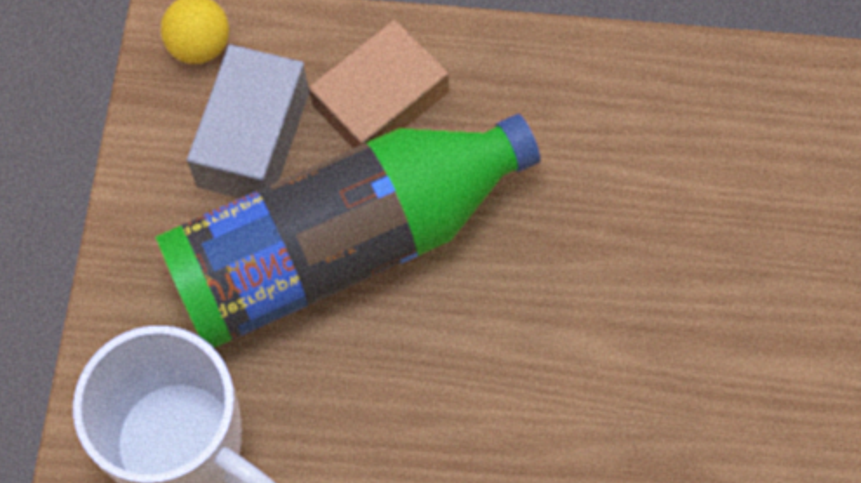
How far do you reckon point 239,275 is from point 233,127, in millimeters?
98
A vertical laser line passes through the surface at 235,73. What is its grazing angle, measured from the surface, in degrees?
90
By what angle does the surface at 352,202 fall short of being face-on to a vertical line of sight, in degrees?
9
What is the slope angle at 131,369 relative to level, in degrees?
86
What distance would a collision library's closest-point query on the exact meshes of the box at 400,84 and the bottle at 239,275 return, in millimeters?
9
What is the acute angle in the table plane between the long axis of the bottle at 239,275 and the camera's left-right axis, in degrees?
25
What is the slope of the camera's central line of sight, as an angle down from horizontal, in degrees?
69
